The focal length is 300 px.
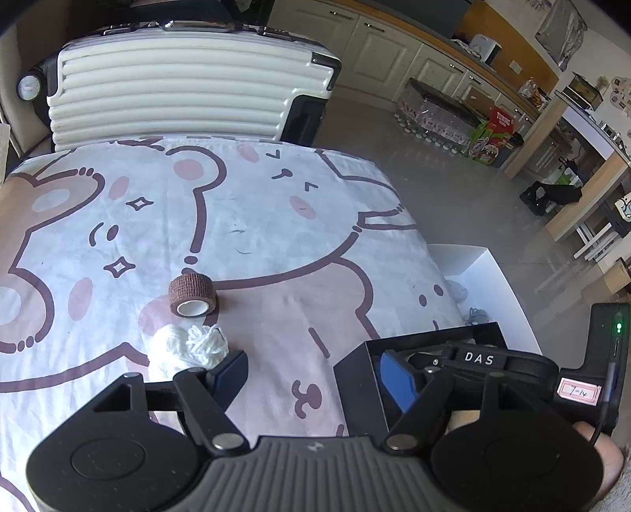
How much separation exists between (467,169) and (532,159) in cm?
125.4

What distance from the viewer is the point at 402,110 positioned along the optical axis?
1.220m

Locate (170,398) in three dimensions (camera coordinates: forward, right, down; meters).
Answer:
(0.084, -0.048, 0.037)

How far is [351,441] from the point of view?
6.1 centimetres

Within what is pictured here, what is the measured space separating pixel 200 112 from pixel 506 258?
1046 millimetres

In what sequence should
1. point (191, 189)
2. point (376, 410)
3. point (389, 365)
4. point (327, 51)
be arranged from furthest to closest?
1. point (327, 51)
2. point (191, 189)
3. point (376, 410)
4. point (389, 365)

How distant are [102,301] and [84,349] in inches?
2.15

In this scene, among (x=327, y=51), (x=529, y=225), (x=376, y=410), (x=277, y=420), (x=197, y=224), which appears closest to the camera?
(x=376, y=410)

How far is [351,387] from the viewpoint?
253 millimetres

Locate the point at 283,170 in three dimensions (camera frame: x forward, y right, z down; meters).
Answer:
(0.437, -0.050, -0.186)

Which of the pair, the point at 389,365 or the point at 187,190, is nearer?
the point at 389,365

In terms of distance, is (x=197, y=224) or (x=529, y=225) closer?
(x=197, y=224)

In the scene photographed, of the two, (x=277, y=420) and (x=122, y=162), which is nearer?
(x=277, y=420)

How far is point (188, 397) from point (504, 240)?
4.035 feet

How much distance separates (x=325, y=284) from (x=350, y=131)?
0.922 metres

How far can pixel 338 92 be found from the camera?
1.191 m

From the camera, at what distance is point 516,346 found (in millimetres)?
569

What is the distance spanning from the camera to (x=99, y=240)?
0.273 metres

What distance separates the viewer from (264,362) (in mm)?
269

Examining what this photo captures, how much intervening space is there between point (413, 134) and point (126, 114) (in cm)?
129.5

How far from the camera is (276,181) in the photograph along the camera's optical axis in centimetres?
41.9

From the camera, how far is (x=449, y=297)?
0.412m

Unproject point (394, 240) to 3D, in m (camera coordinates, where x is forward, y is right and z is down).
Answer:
(0.429, 0.120, -0.071)
